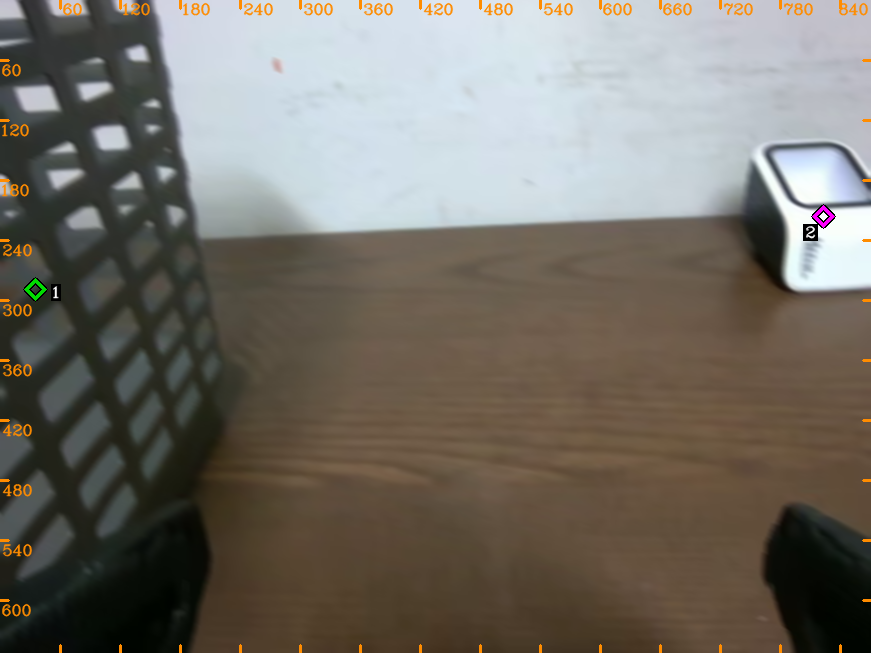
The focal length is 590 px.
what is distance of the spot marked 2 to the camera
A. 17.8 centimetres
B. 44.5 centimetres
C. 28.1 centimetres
B. 44.5 centimetres
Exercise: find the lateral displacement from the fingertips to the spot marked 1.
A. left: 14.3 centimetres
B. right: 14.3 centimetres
A. left: 14.3 centimetres
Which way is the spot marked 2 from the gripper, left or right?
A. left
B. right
B. right
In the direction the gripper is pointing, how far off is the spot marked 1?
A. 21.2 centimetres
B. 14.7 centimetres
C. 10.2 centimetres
C. 10.2 centimetres
